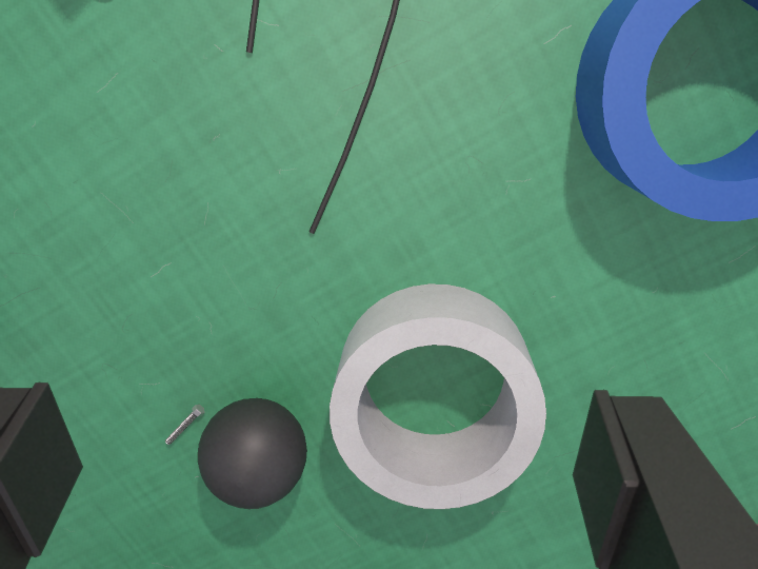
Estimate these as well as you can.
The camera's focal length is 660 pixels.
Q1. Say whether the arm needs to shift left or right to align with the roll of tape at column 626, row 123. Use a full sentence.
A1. The roll of tape at column 626, row 123 is positioned to the gripper's right.

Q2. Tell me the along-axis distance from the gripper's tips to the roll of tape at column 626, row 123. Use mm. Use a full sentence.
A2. The roll of tape at column 626, row 123 lies ahead of the gripper tips, along the gripper axis, by 197 millimetres.

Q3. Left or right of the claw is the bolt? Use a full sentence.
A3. For alignment with the bolt, the direction of travel is left.

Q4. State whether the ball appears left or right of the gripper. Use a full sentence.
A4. The ball is positioned to the gripper's left.

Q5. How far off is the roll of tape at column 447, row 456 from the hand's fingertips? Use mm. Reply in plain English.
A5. Distance from the fingertips to the roll of tape at column 447, row 456: 274 millimetres.

